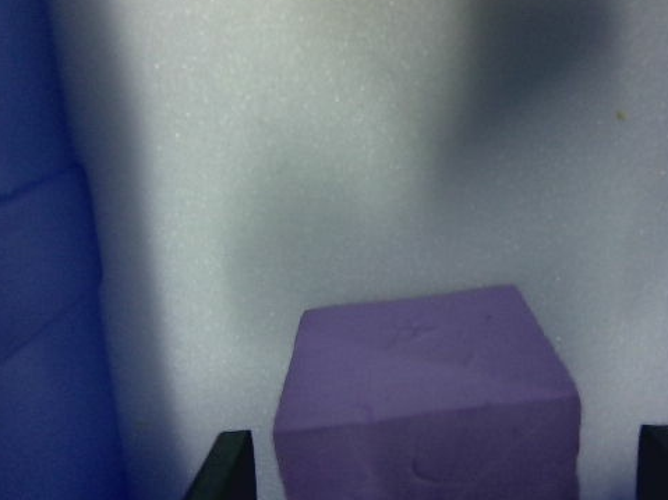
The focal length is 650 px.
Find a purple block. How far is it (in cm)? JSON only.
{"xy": [426, 429], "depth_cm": 12.2}
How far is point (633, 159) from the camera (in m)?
0.167
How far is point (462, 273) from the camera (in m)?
0.175
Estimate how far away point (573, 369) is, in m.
0.183
